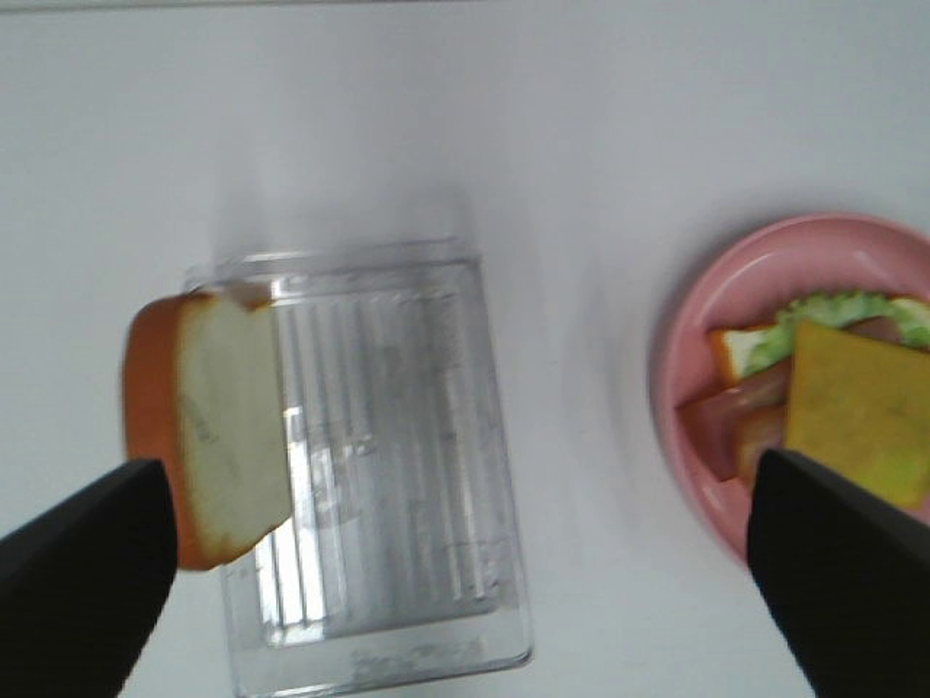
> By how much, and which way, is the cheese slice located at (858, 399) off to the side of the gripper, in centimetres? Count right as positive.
20.3
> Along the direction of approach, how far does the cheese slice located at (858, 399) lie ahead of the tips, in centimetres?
22.3
